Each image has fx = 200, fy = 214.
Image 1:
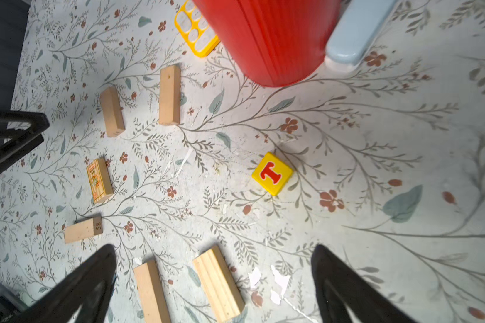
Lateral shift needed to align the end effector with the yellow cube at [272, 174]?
Looks like 5.7 centimetres right.
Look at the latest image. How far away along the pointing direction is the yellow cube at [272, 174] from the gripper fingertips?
9.1 centimetres forward.
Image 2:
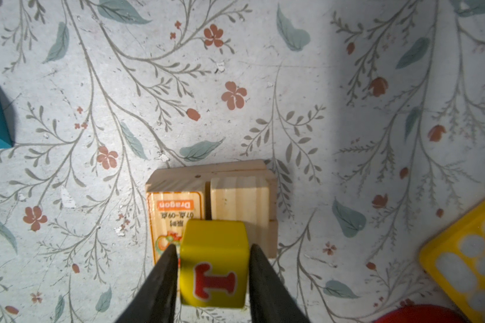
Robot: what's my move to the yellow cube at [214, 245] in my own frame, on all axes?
0.1 centimetres right, 1.4 centimetres up and 0.6 centimetres back from the fingertips.
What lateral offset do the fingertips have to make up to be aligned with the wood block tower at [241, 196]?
About 1.4 centimetres right.
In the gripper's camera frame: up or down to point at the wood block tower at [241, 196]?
Direction: up.
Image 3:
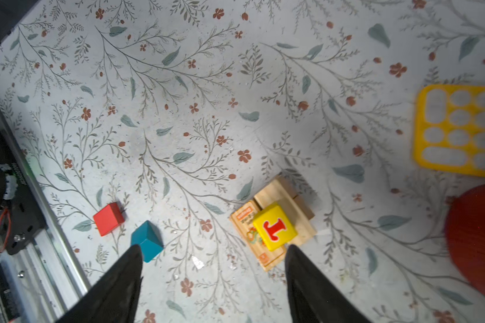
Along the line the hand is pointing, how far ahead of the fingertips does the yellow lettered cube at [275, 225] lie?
6.4 centimetres from the fingertips.
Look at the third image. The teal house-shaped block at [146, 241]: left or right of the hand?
Pretty sure it's left.
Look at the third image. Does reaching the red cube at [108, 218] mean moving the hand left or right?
Going by the photo, left.
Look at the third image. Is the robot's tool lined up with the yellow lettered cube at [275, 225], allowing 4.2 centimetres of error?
No.
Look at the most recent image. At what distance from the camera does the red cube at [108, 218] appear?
The depth is 26.6 centimetres.
